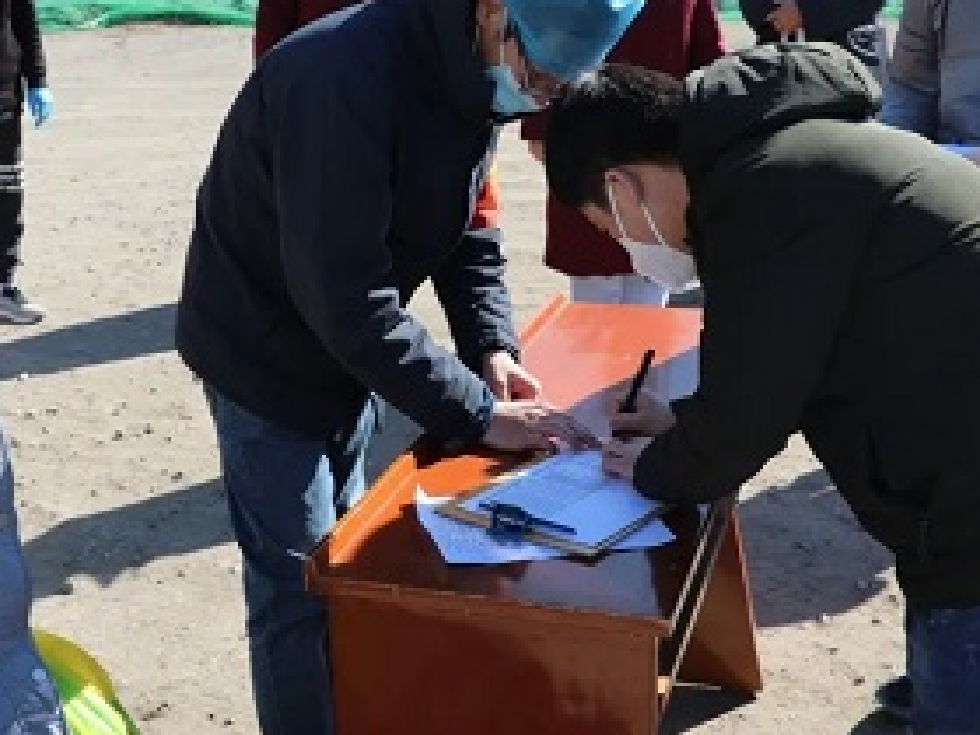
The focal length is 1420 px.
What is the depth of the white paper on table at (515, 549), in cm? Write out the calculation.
Endpoints: (414, 506), (675, 537)
Physical size ≈ 37.9 cm
Apparent size = √((675 − 414)² + (537 − 506)²) = 263 px
Depth = focal length × physical size / apparent size = 1420 × 37.9 / 263 = 204.6 cm
